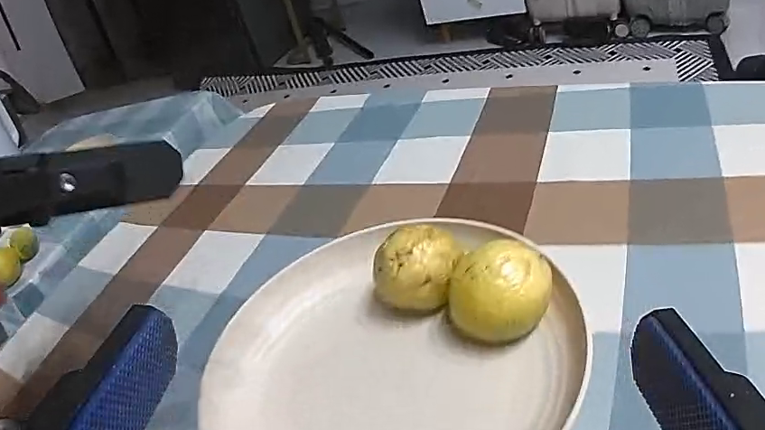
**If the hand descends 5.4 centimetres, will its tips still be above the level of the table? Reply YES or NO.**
YES.

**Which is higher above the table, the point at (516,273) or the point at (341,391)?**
The point at (516,273).

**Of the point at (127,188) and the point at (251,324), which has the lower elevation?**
The point at (251,324).

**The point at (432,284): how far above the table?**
2.4 centimetres.

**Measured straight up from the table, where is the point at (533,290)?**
3.7 centimetres.

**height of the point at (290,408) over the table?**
0.0 centimetres.

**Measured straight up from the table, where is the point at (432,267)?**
3.2 centimetres.

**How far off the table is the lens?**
23.0 centimetres.

